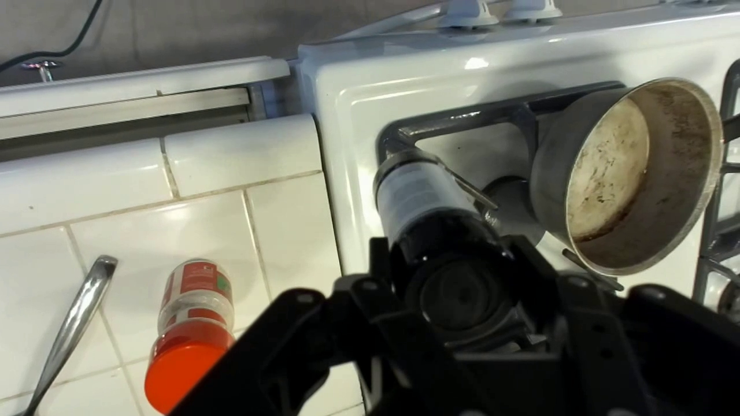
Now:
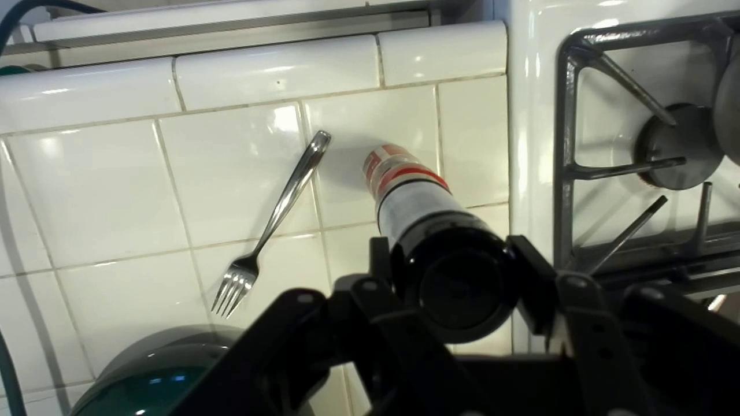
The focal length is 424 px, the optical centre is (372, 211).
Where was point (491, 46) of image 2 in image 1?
[301, 143]
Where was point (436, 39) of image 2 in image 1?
[235, 138]
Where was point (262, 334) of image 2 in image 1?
on the gripper
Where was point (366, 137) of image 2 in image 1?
[164, 256]
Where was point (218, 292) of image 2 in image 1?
out of view
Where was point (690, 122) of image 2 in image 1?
[514, 197]
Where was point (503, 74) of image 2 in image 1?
[320, 171]
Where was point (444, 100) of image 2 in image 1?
[255, 205]
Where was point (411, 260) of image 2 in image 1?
moved
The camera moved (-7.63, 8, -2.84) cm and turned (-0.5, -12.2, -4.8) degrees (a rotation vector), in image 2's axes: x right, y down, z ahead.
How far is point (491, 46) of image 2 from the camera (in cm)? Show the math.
Match in image 1: (301, 143)
Lens distortion: small
With the camera's turn undone = (301, 143) rotated by (0.5, 12.2, 4.8) degrees = (398, 138)
Shift in x = 398 − 491 = -93 px
Pixels from centre = 398 − 372 = 26 px
Depth = (focal length × move right − pixels from centre × move ahead) ÷ shift = (424 × (-7.63) − 26 × (-2.84)) ÷ (-93) = (-3235.12 − (-73.84)) ÷ (-93) = -3161.28 ÷ (-93) = 34.0 cm
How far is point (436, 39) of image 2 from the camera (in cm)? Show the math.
Match in image 1: (235, 138)
Lens distortion: small
With the camera's turn undone = (235, 138) rotated by (0.5, 12.2, 4.8) degrees = (336, 130)
Shift in x = 336 − 436 = -100 px
Pixels from centre = 336 − 372 = -36 px
Depth = (focal length × move right − pixels from centre × move ahead) ÷ shift = (424 × (-7.63) − (-36) × (-2.84)) ÷ (-100) = (-3235.12 − 102.24) ÷ (-100) = -3337.36 ÷ (-100) = 33.4 cm
